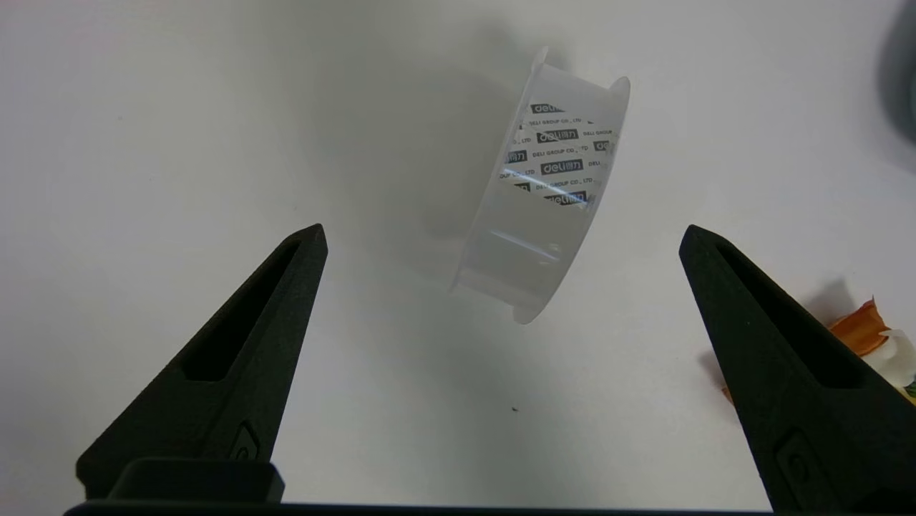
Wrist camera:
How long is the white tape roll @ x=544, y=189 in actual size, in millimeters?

84 mm

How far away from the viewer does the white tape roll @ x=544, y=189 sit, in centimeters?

15 cm

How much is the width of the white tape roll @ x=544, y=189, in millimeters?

35 mm

